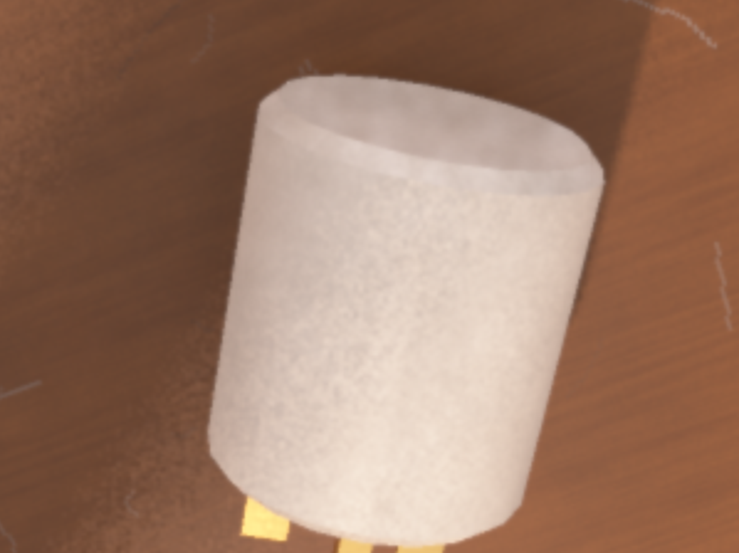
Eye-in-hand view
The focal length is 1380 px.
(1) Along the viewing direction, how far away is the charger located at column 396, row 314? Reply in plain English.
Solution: The z-distance from the camera to the charger located at column 396, row 314 is 15.0 cm.
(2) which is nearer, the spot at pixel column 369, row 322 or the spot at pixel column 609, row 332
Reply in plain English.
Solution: Comparing how far the spot at pixel column 369, row 322 and the spot at pixel column 609, row 332 are from the camera, the nearer is the spot at pixel column 369, row 322.
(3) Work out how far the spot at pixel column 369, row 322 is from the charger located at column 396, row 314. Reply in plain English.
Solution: The direct distance between the spot at pixel column 369, row 322 and the charger located at column 396, row 314 works out to 0.3 cm.
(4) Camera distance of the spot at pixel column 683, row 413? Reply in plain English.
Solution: Measured from the camera, the spot at pixel column 683, row 413 is 20.2 cm away.
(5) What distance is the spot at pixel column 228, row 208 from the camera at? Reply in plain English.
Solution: In this image, the depth of the spot at pixel column 228, row 208 is roughly 19.2 cm.
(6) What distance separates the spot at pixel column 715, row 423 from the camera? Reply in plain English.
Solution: The image puts the spot at pixel column 715, row 423 at a depth of 20.3 cm.
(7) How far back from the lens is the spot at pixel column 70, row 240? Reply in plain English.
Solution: Measured from the camera, the spot at pixel column 70, row 240 is 19.3 cm away.
